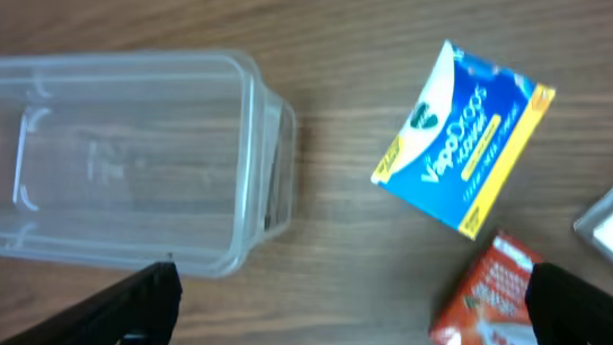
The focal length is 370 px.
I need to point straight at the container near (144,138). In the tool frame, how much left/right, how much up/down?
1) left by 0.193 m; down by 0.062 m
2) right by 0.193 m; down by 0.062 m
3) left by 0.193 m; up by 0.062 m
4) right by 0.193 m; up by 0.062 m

1) left by 0.193 m; down by 0.062 m

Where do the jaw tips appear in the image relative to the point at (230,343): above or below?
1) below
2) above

2) above

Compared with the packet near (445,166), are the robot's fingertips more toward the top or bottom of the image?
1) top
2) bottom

2) bottom

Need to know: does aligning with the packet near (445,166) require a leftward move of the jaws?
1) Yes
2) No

2) No

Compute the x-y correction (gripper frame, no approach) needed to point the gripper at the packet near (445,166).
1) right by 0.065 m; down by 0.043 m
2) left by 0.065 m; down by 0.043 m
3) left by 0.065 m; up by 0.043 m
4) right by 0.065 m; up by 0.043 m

1) right by 0.065 m; down by 0.043 m

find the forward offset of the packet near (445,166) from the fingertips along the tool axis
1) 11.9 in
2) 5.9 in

2) 5.9 in

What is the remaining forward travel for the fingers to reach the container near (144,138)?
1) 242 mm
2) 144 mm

1) 242 mm

